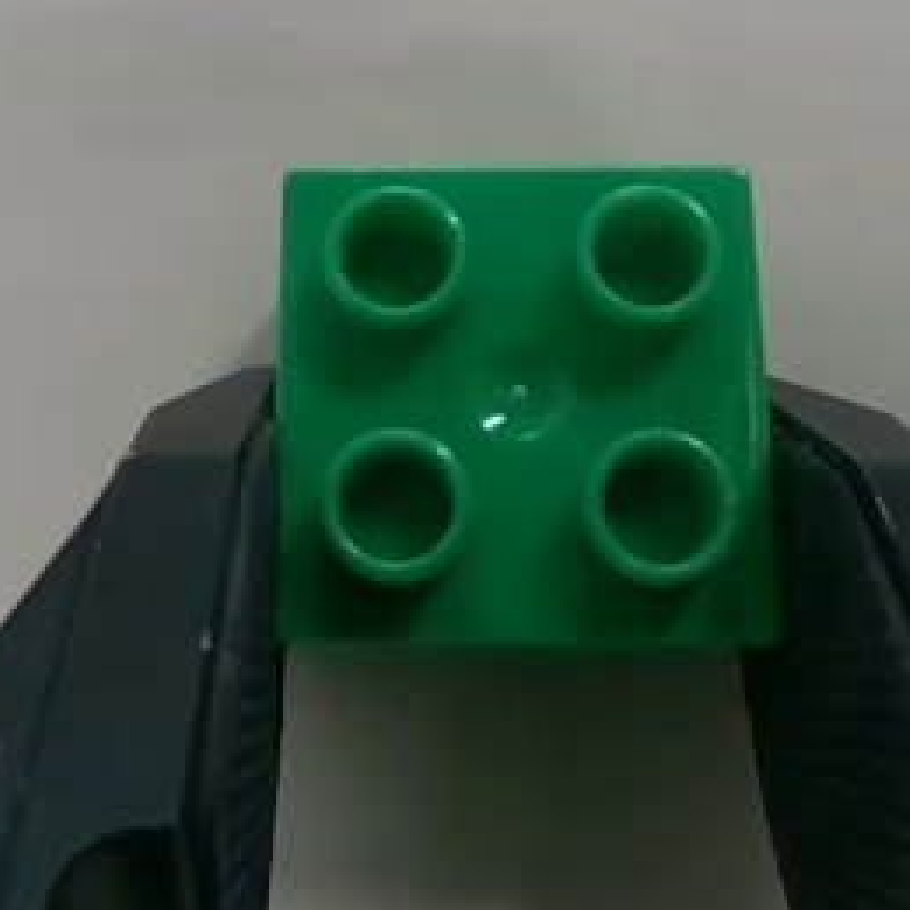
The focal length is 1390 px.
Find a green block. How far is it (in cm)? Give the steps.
Location: (519, 407)
Edge pixels: (278, 409), (768, 409)
Size in pixels = 768 - 278 = 490 px
Actual size ~ 3.1 cm
Distance = focal length * actual size / size in pixels = 1390 * 3.1 / 490 = 8.8 cm
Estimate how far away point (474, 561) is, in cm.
8.7
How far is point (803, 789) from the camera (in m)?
0.08
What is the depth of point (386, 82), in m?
0.11
